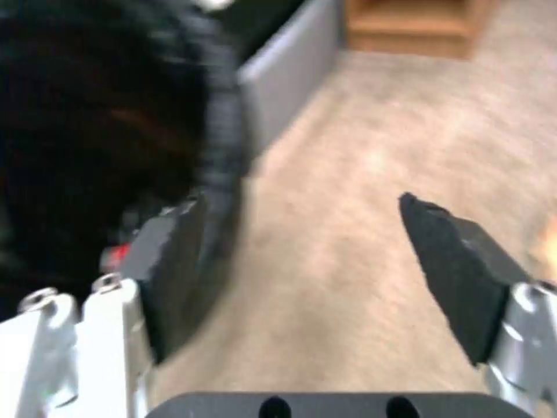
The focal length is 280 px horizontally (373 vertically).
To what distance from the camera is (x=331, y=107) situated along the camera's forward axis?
0.88 metres

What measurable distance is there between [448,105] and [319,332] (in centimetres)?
57.1

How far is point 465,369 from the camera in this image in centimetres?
41.7

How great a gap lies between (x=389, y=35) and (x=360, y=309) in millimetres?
739

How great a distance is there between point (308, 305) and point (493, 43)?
81.2cm

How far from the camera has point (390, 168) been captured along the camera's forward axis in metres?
0.68

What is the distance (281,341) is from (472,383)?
297 mm

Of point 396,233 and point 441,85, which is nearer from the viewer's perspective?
point 396,233

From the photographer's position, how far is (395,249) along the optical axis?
0.56 meters

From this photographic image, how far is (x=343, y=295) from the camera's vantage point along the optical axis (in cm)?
53.5

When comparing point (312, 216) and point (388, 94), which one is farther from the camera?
point (388, 94)

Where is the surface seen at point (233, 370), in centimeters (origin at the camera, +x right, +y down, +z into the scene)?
(-8.2, 21.8, 51.5)

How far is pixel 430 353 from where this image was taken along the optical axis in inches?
17.40

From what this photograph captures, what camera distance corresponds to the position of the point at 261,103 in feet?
2.61

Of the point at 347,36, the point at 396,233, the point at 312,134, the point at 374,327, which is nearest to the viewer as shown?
the point at 374,327

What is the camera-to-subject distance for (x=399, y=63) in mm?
908

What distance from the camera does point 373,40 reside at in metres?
0.97

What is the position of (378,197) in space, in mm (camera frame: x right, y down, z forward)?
(225, -23, 640)

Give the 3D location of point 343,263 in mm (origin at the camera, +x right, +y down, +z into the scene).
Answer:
(130, 79, 573)

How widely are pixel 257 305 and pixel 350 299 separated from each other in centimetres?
18.3

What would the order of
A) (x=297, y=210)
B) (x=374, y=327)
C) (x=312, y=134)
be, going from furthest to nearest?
(x=312, y=134) → (x=297, y=210) → (x=374, y=327)

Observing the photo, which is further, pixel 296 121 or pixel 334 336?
pixel 296 121

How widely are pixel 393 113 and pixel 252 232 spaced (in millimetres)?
463
